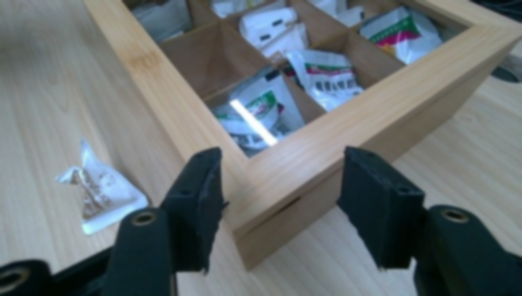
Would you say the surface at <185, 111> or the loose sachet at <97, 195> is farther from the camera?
the loose sachet at <97, 195>
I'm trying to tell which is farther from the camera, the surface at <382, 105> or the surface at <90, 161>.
the surface at <90, 161>
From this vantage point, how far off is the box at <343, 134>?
12.7cm
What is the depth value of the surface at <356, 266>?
17.7cm
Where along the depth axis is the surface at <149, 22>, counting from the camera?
22.5cm
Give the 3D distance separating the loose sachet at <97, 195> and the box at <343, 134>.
17.0cm
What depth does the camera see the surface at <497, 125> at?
23.7cm
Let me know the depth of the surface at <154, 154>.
23.0cm
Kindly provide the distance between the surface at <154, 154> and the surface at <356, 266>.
17.9cm
